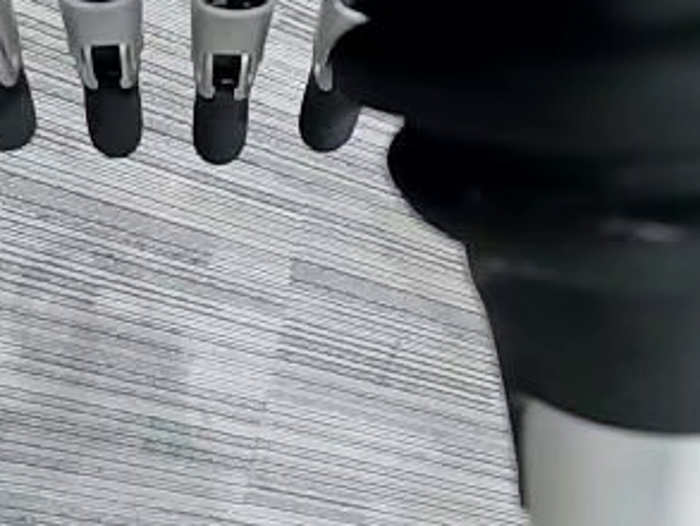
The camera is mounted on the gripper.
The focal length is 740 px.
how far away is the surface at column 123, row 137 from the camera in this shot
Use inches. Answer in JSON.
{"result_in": 9.0}
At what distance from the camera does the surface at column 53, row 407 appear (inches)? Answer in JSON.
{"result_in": 23.9}
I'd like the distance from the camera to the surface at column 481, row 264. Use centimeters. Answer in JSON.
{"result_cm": 7.4}
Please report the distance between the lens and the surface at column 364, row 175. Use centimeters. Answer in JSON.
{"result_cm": 77.4}
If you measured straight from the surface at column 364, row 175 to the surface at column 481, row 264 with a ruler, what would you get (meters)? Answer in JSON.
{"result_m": 0.705}
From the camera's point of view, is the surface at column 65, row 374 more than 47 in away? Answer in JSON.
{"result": false}
